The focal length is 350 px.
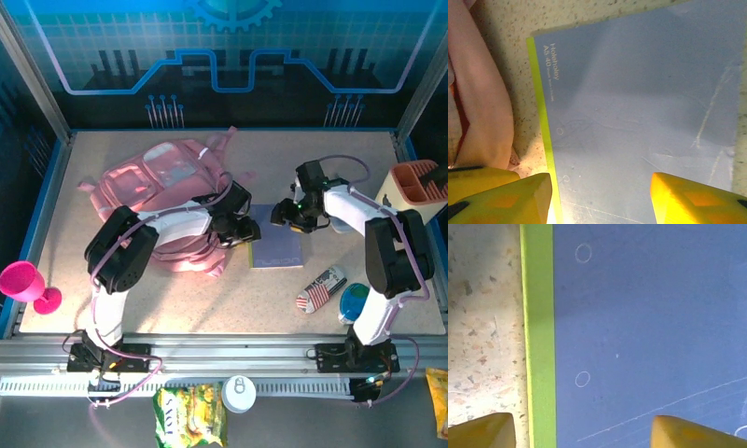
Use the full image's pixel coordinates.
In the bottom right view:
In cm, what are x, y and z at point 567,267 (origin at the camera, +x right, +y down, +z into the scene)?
(-1.0, -2.3, 11.8)

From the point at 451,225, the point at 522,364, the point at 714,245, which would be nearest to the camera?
the point at 451,225

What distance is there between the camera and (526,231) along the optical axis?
4.13 inches

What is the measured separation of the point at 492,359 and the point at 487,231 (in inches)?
1.64

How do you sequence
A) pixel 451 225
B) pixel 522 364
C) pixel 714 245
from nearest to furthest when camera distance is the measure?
pixel 451 225 → pixel 522 364 → pixel 714 245

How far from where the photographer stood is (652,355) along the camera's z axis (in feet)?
0.509

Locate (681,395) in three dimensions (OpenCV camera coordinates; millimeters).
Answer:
(41, 29, 176)

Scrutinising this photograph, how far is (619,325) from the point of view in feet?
0.456

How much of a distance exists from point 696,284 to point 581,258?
2.42 inches

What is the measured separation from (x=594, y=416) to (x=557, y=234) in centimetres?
7.7

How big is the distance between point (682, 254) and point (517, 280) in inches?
2.86

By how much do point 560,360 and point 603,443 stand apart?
49 millimetres

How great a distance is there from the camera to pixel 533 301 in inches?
4.50

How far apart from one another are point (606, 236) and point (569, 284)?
2.2 cm

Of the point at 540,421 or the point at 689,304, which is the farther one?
the point at 689,304

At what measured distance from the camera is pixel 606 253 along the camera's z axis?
0.407 feet

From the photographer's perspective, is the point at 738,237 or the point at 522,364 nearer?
the point at 522,364

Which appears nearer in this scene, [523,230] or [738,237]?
[523,230]

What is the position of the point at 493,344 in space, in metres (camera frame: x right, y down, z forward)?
(-0.034, 0.003, 0.112)

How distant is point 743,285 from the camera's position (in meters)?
0.175

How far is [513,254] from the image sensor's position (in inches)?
4.16

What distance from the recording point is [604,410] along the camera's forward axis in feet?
0.492

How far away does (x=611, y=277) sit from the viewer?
12.9 centimetres
